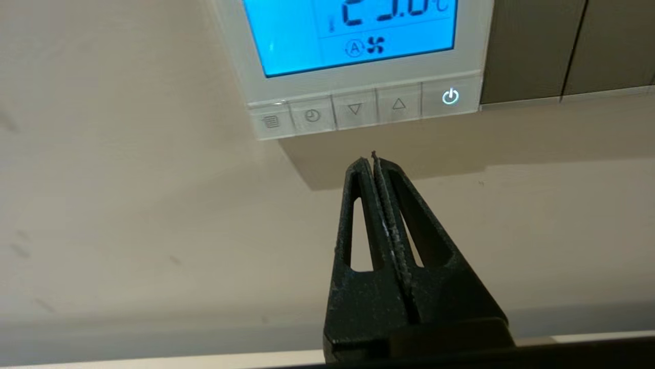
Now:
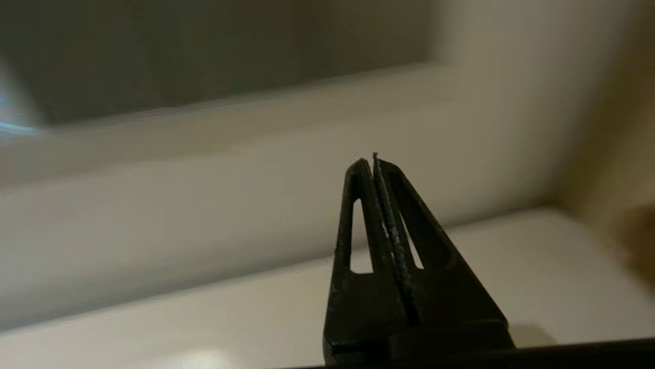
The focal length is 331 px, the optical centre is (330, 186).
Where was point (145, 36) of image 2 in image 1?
out of view
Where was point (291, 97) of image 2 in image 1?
out of view
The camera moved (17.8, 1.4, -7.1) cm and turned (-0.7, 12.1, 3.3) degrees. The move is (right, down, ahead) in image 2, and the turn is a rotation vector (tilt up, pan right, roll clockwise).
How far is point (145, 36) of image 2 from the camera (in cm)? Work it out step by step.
In image 1: out of view, so can't triangulate
Depth by eye ≈ 19.5 cm
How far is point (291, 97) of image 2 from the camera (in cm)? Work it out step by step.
In image 1: out of view, so can't triangulate
Depth by eye ≈ 26.2 cm
